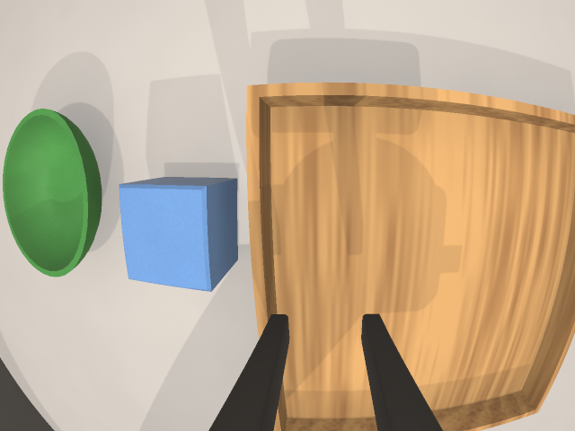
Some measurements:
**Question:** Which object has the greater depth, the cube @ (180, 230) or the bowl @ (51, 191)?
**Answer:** The bowl

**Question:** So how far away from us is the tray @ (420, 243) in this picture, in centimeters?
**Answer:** 11 cm

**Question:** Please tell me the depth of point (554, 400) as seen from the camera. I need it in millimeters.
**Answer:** 123 mm

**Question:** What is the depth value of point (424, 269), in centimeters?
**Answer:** 11 cm

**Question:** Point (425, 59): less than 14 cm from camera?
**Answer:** Yep

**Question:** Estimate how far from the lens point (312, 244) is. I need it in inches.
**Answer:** 5 in

